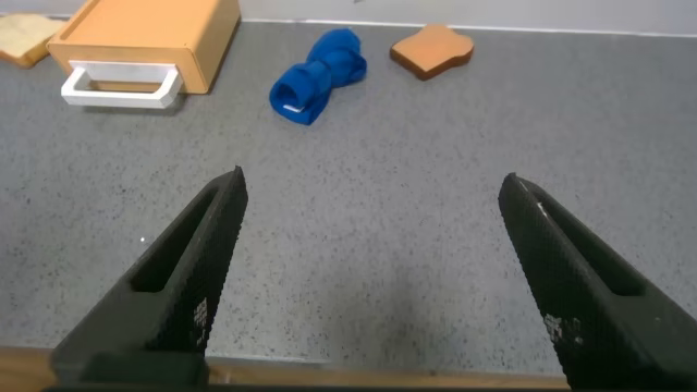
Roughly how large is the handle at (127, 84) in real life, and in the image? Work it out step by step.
Actual size ≈ 15.2 cm
Edges: (66, 82), (180, 87)
Size in the image = √((180 - 66)² + (87 - 82)²) = 114 px
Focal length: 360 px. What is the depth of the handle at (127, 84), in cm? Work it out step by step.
Depth = focal length × actual size / size in the image = 360 × 15.2 / 114 = 48.0 cm
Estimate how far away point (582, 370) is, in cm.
8.1
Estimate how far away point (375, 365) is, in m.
0.317
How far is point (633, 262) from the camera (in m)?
0.371
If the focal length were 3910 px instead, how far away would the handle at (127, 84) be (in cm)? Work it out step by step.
Depth = focal length × actual size / size in the image = 3910 × 15.2 / 114 = 521.3 cm
